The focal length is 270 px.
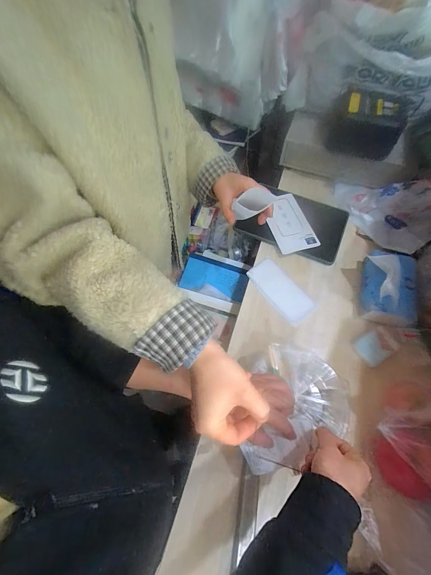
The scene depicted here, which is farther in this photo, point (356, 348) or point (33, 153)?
point (356, 348)

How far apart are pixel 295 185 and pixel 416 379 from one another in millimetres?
583

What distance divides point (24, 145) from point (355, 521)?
1.734 ft

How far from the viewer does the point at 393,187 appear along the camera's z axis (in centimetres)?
64.1

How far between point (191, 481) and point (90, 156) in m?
0.513

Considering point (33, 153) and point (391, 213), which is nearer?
point (33, 153)

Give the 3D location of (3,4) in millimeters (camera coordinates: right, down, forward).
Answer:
(-190, -253, 242)

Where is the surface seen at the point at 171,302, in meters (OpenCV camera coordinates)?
(-0.051, 0.017, 0.317)

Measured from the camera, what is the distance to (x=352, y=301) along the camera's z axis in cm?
59.7

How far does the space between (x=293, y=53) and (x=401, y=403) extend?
0.835m

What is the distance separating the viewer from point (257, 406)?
298mm

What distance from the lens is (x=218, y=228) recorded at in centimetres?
75.1

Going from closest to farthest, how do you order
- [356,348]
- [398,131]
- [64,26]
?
[64,26] < [356,348] < [398,131]

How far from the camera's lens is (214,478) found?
45.9 centimetres

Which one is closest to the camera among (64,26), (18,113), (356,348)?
(18,113)

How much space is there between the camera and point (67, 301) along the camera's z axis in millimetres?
321

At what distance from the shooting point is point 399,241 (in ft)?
2.043

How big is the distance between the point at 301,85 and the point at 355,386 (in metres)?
0.783

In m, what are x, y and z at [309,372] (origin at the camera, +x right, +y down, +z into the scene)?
(0.159, 0.144, 0.458)

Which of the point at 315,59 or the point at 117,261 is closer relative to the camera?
the point at 117,261

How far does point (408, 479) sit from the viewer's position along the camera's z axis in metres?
0.414

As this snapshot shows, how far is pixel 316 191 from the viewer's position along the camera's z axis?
782 mm

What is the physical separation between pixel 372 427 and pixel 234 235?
0.515 metres
